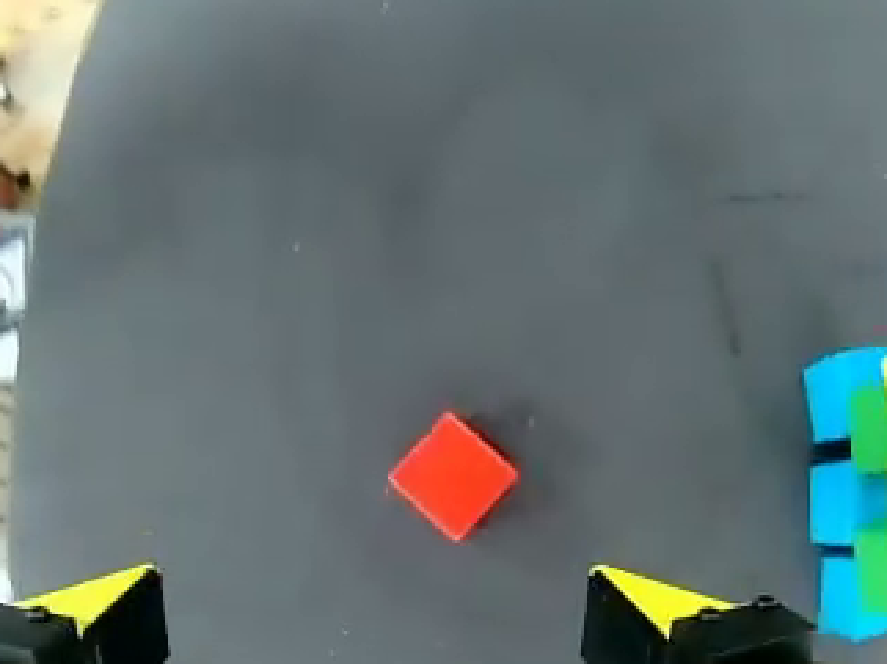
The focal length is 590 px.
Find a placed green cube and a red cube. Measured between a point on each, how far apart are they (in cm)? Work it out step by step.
Placed green cube: at (869, 411), depth ~ 14.7 cm
Red cube: at (453, 475), depth ~ 17.6 cm
Offset across the image ~ 14.2 cm
Depth offset = 17.6 - 14.7 = 2.9 cm
Total distance = sqrt(offset across the image**2 + depth offset**2) = sqrt(14.2**2 + 2.9**2) = 14.5 cm
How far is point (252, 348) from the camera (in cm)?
23.0
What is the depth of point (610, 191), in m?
0.218
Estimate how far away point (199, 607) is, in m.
0.211
